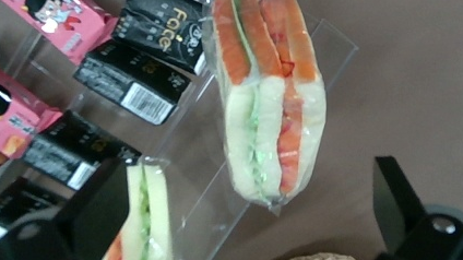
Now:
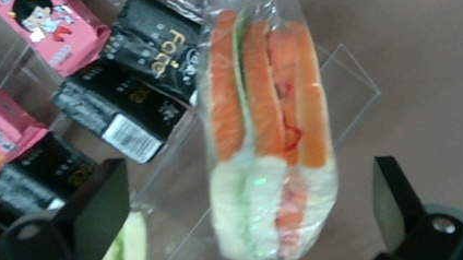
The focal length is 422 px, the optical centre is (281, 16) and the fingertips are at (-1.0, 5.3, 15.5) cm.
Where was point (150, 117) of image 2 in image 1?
[161, 84]
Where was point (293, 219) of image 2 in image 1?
[291, 139]
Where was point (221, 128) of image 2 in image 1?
[231, 64]
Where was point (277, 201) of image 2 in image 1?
[279, 122]
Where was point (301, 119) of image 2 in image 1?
[294, 55]
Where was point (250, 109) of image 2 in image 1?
[252, 50]
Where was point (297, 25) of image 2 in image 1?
out of view
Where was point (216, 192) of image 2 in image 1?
[229, 118]
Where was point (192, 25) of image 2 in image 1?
[192, 3]
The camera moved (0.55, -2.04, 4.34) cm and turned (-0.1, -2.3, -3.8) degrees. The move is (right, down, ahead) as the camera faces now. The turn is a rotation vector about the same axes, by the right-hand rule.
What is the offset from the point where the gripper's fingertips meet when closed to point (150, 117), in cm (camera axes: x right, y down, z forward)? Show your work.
Match in image 1: (161, 84)
Lens distortion: small
Without the rotation = (161, 84) rotated by (0.1, 2.3, 3.8) degrees = (175, 75)
Parallax in y = 75 - 117 = -42 px
Pixels from centre = 75 - 16 = 59 px
Depth = (focal length * move down - pixels from centre * move ahead) / parallax = (422 * (-2.04) - 59 * 4.34) / (-42) = (-860.88 - 256.06) / (-42) = -1116.94 / (-42) = 26.6 cm
Right of the camera = (x - centre x) * depth / focal length = (150 - 281) * 26.6 / 422 = -8.3 cm
Down from the camera = (y - centre y) * depth / focal length = (117 - 16) * 26.6 / 422 = 6.4 cm
Offset = (right, down, depth) - fingertips = (-8.3, 6.4, 26.6) - (-1.0, 5.3, 15.5) = (-7.3, 1.1, 11.1) cm
Between the fingers? no
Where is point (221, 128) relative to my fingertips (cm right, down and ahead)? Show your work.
Match in image 1: (231, 64)
Lens distortion: small
Without the rotation = (231, 64) rotated by (0.1, 2.3, 3.8) degrees = (245, 60)
Parallax in y = 60 - 128 = -68 px
Pixels from centre = 60 - 16 = 44 px
Depth = (focal length * move down - pixels from centre * move ahead) / parallax = (422 * (-2.04) - 44 * 4.34) / (-68) = (-860.88 - 190.96) / (-68) = -1051.84 / (-68) = 15.5 cm
Right of the camera = (x - centre x) * depth / focal length = (221 - 281) * 15.5 / 422 = -2.2 cm
Down from the camera = (y - centre y) * depth / focal length = (128 - 16) * 15.5 / 422 = 4.1 cm
Offset = (right, down, depth) - fingertips = (-2.2, 4.1, 15.5) - (-1.0, 5.3, 15.5) = (-1.2, -1.2, 0.0) cm
Between the fingers? maybe
